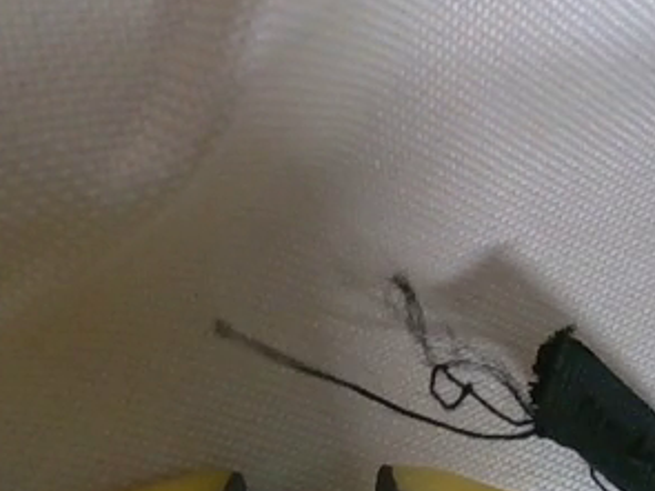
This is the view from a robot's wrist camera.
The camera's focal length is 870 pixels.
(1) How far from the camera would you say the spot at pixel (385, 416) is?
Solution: 10cm
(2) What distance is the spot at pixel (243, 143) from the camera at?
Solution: 8cm
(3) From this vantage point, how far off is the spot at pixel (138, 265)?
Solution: 8cm
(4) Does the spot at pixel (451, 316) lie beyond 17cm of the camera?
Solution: No
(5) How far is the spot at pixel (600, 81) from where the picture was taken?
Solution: 10cm
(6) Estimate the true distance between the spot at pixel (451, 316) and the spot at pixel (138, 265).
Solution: 4cm
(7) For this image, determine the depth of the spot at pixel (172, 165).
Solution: 8cm
